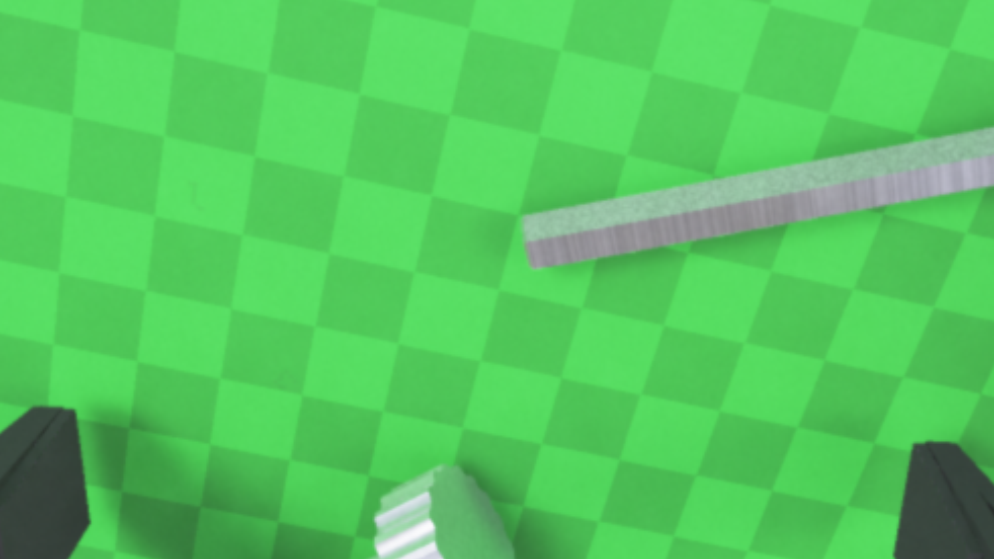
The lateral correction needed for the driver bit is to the right.
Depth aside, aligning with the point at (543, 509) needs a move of 0.01 m to the right and 0.01 m down.
